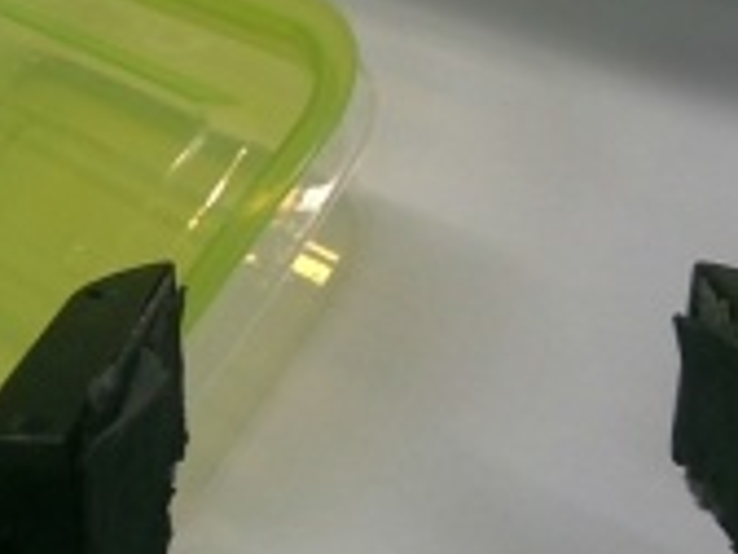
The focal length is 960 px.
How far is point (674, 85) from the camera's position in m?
0.19

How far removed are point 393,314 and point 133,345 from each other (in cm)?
11.1

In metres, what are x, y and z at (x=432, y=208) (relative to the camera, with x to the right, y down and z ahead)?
(0.013, -0.014, 0.200)

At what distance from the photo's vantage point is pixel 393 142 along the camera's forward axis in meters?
0.21

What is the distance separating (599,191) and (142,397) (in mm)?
129

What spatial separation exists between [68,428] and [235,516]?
0.393 ft

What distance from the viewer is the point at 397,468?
0.18 m

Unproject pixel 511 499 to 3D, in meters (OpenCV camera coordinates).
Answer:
(0.025, 0.039, 0.168)

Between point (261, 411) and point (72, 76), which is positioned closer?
point (261, 411)

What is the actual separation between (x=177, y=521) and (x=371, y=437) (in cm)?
4.2

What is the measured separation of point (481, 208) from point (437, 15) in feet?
0.18

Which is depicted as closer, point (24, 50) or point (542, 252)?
point (542, 252)

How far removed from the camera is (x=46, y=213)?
210 mm

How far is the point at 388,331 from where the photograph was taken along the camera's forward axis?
190 millimetres

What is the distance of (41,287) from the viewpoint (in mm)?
204

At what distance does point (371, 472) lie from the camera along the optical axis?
7.01 inches

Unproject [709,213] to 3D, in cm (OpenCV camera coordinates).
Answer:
(6.4, -1.2, 18.0)

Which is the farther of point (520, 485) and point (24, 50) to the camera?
point (24, 50)

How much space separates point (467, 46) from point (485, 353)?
2.92 inches

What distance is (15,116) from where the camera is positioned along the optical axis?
220 millimetres

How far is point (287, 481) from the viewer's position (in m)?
0.18

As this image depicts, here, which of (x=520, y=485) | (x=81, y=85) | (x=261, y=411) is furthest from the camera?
(x=81, y=85)

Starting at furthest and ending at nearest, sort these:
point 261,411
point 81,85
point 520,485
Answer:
1. point 81,85
2. point 261,411
3. point 520,485
